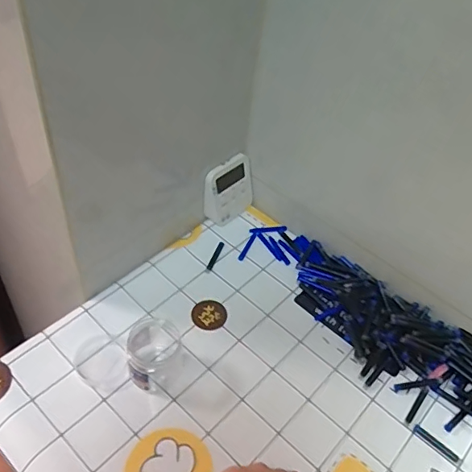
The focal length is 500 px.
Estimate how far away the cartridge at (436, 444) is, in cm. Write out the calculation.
Opposite edges: (414, 426), (458, 462)
Real span ≈ 5.6 cm
Apparent span = √((458 - 414)² + (462 - 426)²) = 57 px
Distance = focal length × real span / apparent span = 500 × 5.6 / 57 = 49.1 cm
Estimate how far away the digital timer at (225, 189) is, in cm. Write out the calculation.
Opposite edges: (228, 160), (228, 222)
Real span ≈ 8.3 cm
Apparent span = 222 - 160 = 62 px
Distance = focal length × real span / apparent span = 500 × 8.3 / 62 = 66.9 cm
